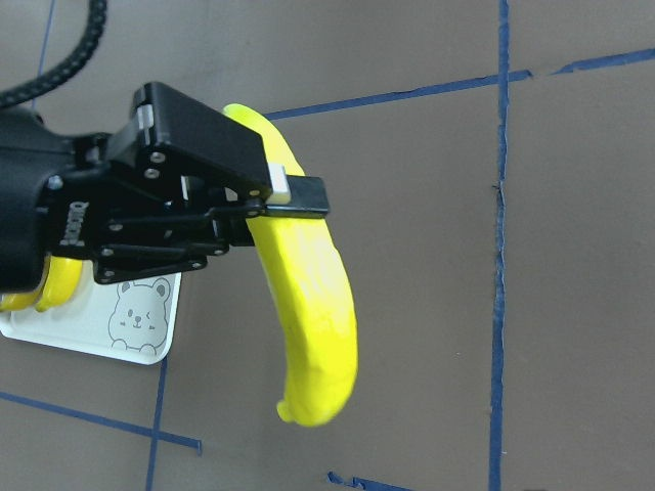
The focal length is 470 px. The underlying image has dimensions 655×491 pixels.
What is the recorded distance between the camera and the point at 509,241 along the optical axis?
0.430 metres

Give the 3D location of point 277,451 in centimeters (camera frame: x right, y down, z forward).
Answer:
(-5.4, 22.0, 50.1)

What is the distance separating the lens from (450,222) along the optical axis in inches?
18.03

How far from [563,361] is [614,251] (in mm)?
101

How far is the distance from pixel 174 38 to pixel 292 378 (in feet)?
1.992

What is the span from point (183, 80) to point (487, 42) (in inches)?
16.44

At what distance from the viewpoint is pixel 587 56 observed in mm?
426

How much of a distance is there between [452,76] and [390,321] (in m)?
0.258

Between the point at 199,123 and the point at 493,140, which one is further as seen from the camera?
the point at 493,140

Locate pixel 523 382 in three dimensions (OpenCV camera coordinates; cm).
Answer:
(16.6, 11.8, 40.4)

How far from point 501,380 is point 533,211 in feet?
0.499

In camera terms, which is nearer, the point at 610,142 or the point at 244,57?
the point at 610,142

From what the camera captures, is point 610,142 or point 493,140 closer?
point 610,142

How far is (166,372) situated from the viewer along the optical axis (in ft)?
1.940

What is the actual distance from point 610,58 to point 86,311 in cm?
70.0

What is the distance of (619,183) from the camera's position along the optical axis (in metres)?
0.397

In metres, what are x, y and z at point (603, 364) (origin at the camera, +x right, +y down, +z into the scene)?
(0.221, 0.097, 0.380)

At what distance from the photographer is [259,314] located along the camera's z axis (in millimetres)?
542

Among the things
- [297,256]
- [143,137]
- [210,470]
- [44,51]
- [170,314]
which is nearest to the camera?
[143,137]

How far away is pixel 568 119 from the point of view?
42.5 centimetres

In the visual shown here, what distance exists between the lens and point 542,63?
1.455 feet

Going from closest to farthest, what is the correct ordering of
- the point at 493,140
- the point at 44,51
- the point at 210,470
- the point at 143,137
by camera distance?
the point at 143,137
the point at 493,140
the point at 210,470
the point at 44,51

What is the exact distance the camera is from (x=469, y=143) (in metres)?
0.463
